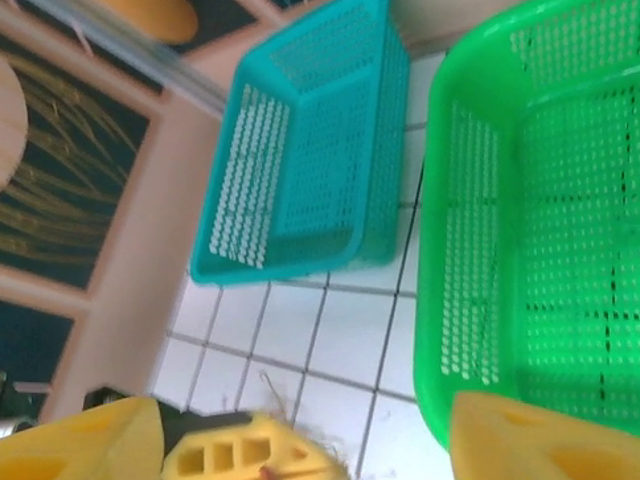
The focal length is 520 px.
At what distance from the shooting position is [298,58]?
71.2 centimetres

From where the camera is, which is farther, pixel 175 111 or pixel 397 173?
pixel 175 111

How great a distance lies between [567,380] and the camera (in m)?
0.414

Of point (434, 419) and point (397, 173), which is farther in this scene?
point (397, 173)

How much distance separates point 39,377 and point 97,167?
0.329 m

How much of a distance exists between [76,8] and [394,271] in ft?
2.028

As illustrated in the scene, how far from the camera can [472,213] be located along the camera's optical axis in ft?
1.519

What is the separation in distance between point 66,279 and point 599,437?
822mm

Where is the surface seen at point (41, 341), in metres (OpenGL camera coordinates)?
(-0.412, -0.151, -0.751)

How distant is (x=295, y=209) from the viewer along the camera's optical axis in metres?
0.699

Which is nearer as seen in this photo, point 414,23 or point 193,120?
point 414,23

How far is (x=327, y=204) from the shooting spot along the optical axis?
66.2 cm

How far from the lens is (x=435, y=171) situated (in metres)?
0.445

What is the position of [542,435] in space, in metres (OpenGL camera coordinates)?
(0.031, -0.027, -0.075)

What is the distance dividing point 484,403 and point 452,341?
0.340 meters

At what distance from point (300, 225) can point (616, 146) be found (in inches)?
14.34

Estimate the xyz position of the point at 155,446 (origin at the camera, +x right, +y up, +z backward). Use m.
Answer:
(-0.029, -0.037, -0.092)

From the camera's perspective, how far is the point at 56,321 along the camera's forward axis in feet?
2.513

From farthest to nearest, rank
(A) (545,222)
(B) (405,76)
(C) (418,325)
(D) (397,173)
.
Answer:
(B) (405,76) → (D) (397,173) → (A) (545,222) → (C) (418,325)

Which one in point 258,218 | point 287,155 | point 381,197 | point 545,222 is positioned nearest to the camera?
point 545,222

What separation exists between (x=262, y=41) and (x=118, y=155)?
310 millimetres

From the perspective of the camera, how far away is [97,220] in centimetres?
80.9

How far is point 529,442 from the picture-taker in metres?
0.073
